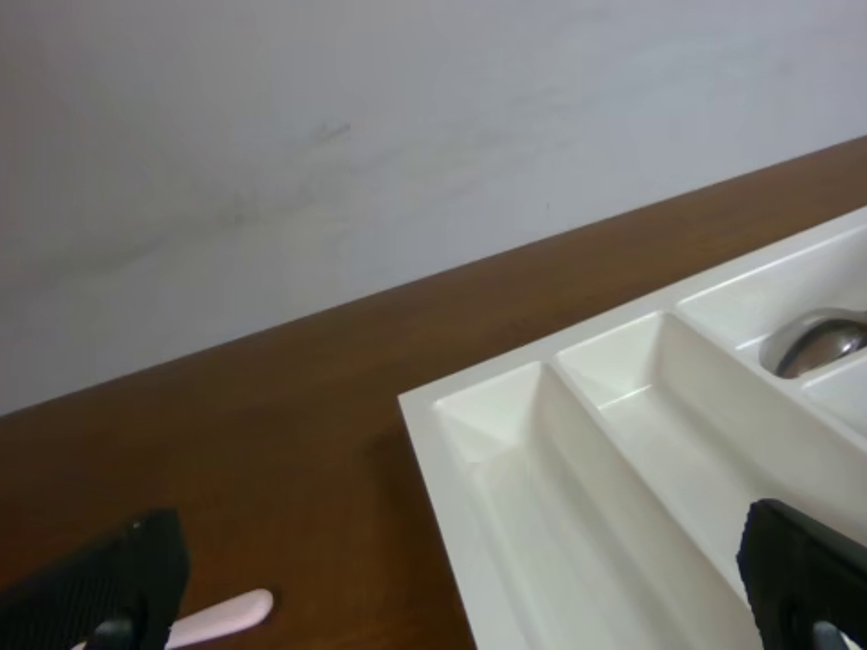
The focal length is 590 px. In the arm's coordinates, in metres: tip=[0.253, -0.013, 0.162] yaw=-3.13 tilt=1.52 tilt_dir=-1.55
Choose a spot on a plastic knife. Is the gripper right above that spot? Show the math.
Plastic knife: at (223, 616)
Spot straight below the gripper: below the picture
Offset right in the picture ≈ -0.182 m
Offset up in the picture ≈ 0.127 m
Picture right, in the arm's axes = (cos(yaw), sin(yaw)) = (cos(-3.13), sin(-3.13)) = (-1.000, -0.012)
Picture up, in the arm's axes = (-sin(yaw), cos(yaw)) = (0.012, -1.000)
Move = offset right × picture right + offset up × picture up = -0.182 × (-1.000, -0.012) + 0.127 × (0.012, -1.000) = (0.184, -0.125) m
Target = tip + move = (0.253, -0.013) + (0.184, -0.125) = (0.437, -0.138) m
Distance to move = √(0.184² + (-0.125)²) = 0.222 m
Lined up (within 0.02 m)? 0.222 ≥ 0.02, so no
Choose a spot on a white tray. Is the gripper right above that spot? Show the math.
White tray: at (512, 488)
Spot straight below the gripper: below the picture
Offset right in the picture ≈ -0.021 m
Offset up in the picture ≈ 0.180 m
Picture right, in the arm's axes = (cos(yaw), sin(yaw)) = (cos(-3.13), sin(-3.13)) = (-1.000, -0.012)
Picture up, in the arm's axes = (-sin(yaw), cos(yaw)) = (0.012, -1.000)
Move = offset right × picture right + offset up × picture up = -0.021 × (-1.000, -0.012) + 0.180 × (0.012, -1.000) = (0.023, -0.180) m
Target = tip + move = (0.253, -0.013) + (0.023, -0.180) = (0.276, -0.193) m
Distance to move = √(0.023² + (-0.180)²) = 0.181 m
Lined up (within 0.02 m)? 0.181 ≥ 0.02, so no
